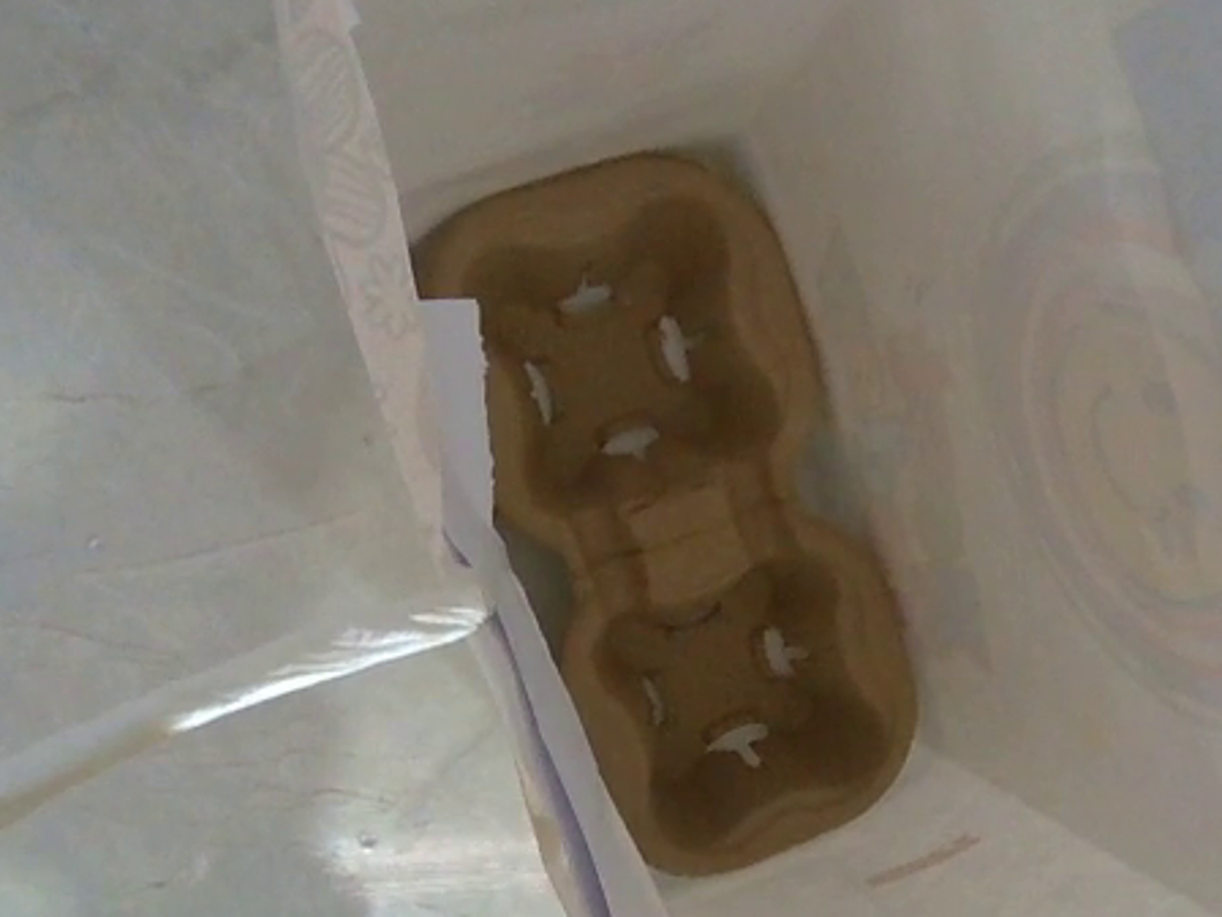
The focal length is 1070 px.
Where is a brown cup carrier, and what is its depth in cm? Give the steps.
Location: (673, 504)
Edges: (569, 172), (793, 846)
Span in pixels = √((793 − 569)² + (846 − 172)²) = 710 px
Physical span ≈ 21.7 cm
Distance from the camera = focal length × physical span / span in pixels = 1070 × 21.7 / 710 = 32.7 cm
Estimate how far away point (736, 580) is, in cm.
34.3
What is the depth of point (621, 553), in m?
0.328
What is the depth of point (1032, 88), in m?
0.181
